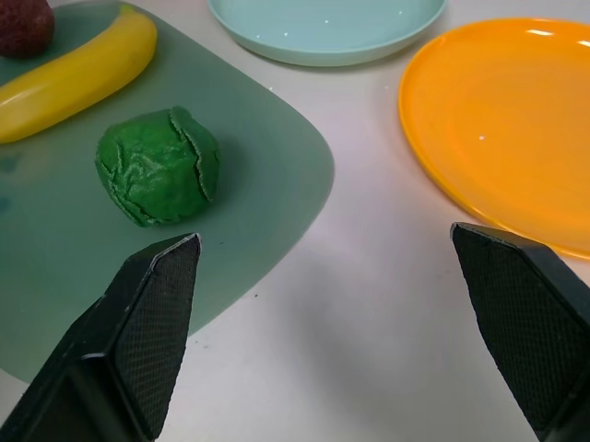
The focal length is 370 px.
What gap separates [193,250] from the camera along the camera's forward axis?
95mm

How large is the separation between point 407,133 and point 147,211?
15.6 centimetres

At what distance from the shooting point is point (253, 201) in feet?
0.68

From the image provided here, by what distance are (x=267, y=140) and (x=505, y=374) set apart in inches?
7.45

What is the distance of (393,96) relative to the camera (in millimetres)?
258

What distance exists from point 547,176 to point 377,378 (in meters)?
0.16

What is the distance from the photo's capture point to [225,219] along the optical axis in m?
0.20

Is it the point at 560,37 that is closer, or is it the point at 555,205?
the point at 555,205

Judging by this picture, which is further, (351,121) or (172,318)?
(351,121)

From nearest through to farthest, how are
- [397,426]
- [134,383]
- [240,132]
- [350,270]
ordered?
[134,383] < [397,426] < [350,270] < [240,132]

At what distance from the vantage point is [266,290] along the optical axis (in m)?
0.18

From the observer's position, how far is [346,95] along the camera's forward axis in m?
0.26

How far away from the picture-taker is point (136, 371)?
6.2 centimetres

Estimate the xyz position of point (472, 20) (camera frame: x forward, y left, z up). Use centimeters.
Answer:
(30.5, -15.4, 17.0)

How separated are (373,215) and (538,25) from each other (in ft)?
0.69

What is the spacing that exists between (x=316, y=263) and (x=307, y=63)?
0.528ft

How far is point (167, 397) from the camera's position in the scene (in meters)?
0.07

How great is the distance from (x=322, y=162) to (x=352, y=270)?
0.240 ft

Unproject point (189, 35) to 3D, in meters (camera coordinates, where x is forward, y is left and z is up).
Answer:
(0.309, 0.086, 0.158)

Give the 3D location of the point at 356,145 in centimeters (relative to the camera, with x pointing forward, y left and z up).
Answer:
(23.4, -4.2, 4.8)

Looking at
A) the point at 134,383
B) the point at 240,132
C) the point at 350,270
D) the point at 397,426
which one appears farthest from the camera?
the point at 240,132

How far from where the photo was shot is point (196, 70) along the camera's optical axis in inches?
10.97

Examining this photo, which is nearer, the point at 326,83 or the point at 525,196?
the point at 525,196
